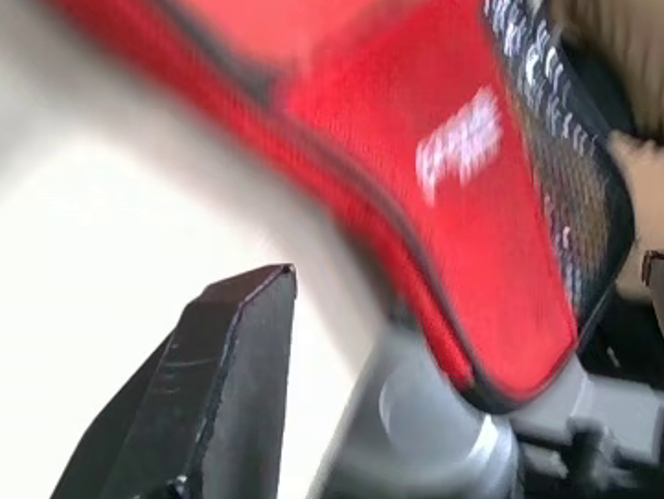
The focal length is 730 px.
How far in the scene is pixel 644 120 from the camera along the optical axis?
985mm

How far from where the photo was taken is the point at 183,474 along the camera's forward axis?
63mm

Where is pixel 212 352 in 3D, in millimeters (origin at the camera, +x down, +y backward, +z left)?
(10, -75, 12)

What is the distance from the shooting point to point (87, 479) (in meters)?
0.064

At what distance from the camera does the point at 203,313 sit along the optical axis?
8.2 centimetres

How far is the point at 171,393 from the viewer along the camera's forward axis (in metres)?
0.071

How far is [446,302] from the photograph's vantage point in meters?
0.199

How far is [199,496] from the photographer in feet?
0.214

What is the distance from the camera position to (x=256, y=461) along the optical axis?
81mm

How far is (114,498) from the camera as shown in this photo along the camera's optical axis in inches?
2.45
